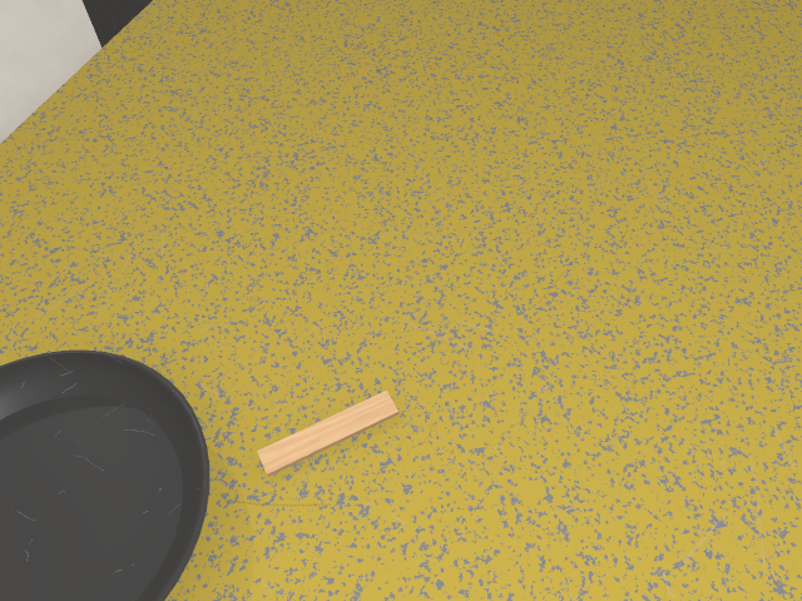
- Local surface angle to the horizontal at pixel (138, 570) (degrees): 0
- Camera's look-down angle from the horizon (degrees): 55
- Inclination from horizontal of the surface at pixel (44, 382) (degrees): 40
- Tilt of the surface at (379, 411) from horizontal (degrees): 1
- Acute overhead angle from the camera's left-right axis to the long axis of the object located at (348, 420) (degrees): 28
